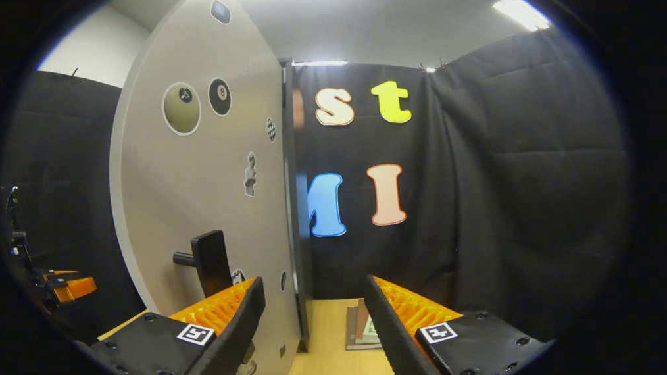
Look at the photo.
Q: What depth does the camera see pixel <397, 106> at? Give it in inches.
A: 16.3 in.
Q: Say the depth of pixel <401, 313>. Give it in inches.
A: 3.3 in.
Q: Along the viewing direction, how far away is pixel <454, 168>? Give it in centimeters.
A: 36.4 cm.
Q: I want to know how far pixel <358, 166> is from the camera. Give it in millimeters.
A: 395 mm.
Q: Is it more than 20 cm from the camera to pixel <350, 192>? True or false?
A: True.
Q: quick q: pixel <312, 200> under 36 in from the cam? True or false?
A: True.
